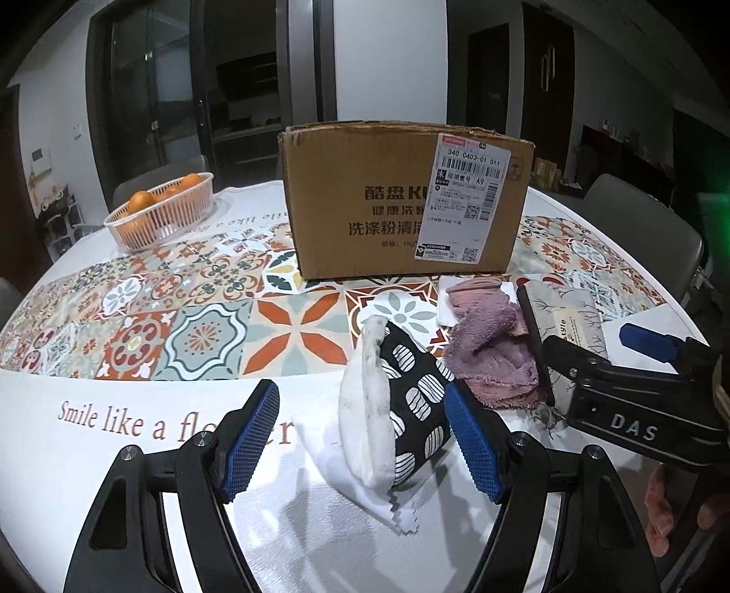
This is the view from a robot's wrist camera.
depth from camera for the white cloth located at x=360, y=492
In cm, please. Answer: 12.9 centimetres
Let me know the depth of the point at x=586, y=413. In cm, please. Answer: 7.9 centimetres
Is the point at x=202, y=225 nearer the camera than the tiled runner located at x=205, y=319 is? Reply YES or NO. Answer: NO
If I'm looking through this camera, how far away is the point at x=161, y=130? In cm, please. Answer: 108.1 centimetres
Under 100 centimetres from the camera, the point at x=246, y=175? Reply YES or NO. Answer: NO
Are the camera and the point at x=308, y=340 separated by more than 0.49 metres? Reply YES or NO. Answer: NO
